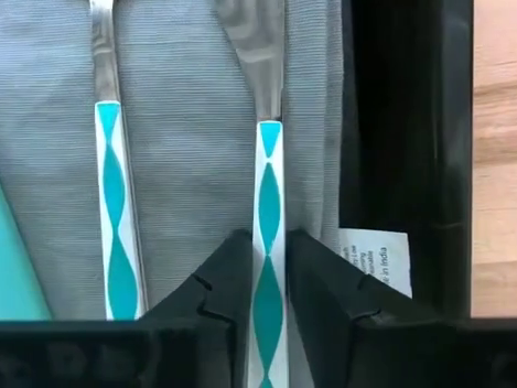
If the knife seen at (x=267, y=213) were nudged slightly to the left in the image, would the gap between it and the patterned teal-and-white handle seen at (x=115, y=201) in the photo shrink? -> yes
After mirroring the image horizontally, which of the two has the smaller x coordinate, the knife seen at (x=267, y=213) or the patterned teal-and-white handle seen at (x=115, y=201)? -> the knife
